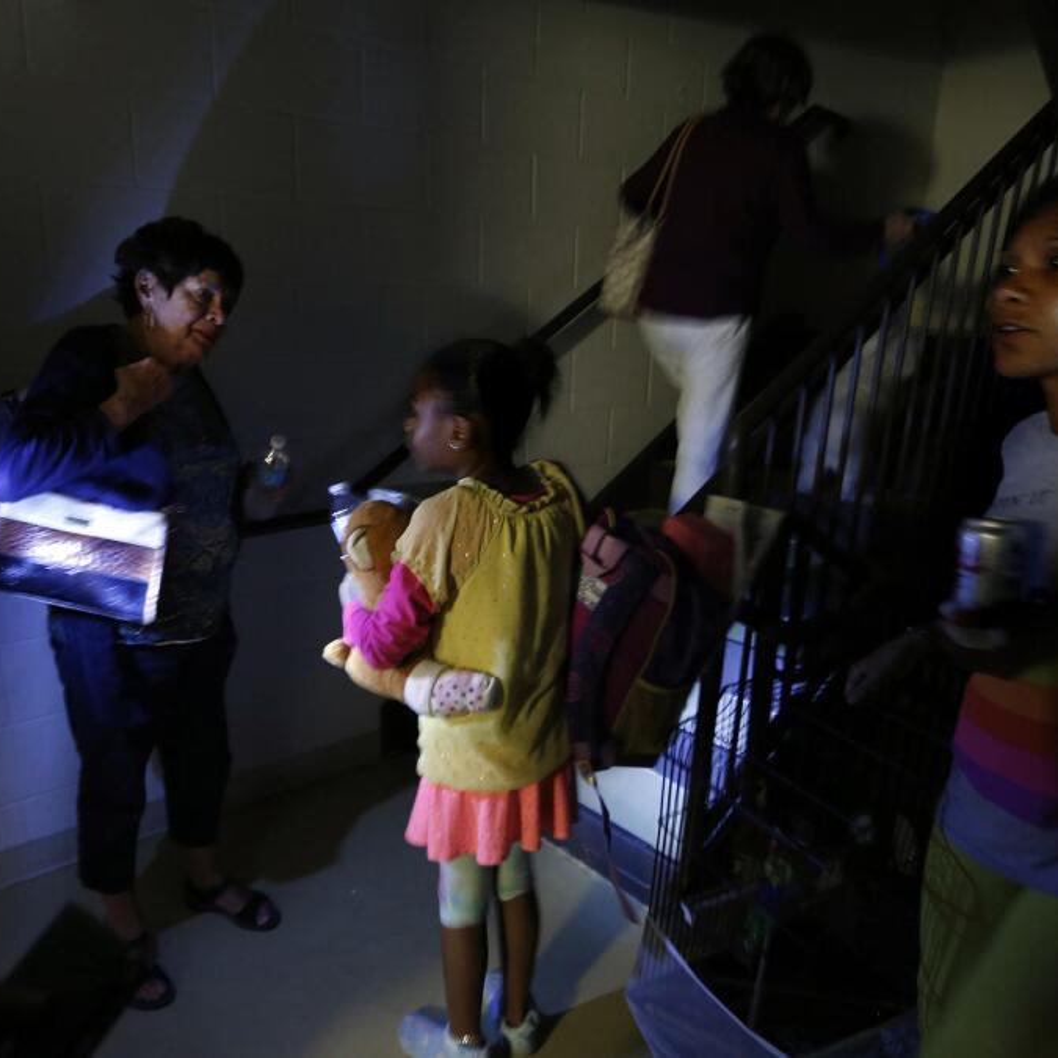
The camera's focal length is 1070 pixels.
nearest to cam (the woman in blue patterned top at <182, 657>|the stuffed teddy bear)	The stuffed teddy bear.
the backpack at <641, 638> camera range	1.8 metres.
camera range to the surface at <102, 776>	2.2 metres.
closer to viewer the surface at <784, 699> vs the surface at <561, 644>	The surface at <561, 644>.
